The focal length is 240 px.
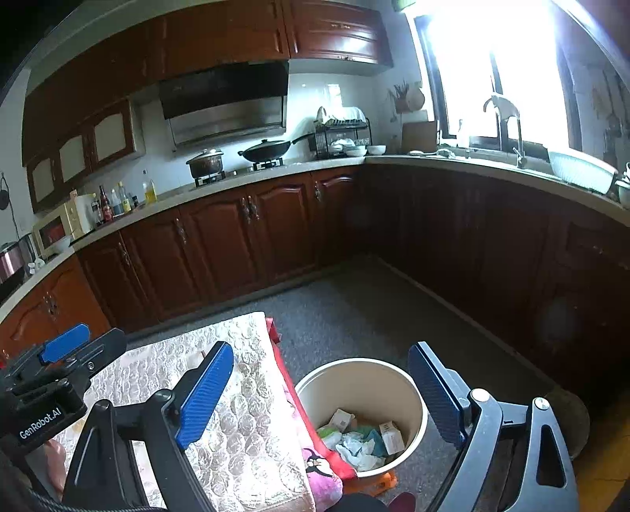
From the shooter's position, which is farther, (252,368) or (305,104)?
(305,104)

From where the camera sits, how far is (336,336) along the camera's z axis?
1247 millimetres

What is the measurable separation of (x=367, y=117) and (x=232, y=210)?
157.9 centimetres

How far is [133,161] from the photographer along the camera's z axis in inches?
50.78

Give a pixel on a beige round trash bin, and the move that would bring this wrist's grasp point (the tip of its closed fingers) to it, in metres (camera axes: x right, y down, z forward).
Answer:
(410, 398), offset (0.193, 0.208, 0.309)

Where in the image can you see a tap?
(519, 136)

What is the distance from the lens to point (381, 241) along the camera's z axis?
1.660 meters

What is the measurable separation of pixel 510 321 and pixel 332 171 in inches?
51.93

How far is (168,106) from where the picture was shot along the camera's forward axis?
108.3 cm

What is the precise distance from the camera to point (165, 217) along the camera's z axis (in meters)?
1.143

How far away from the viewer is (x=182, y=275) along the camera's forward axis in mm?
1323

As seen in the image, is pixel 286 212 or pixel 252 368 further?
pixel 286 212

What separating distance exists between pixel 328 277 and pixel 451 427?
1698 mm

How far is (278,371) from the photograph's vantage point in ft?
1.339

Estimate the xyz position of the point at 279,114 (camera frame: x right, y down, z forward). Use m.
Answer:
(-0.287, -1.281, 1.549)

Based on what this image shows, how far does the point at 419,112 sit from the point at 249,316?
1.906 meters

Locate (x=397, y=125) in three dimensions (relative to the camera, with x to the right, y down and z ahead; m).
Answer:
(0.697, -1.334, 1.705)

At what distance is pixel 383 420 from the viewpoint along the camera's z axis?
53.3cm
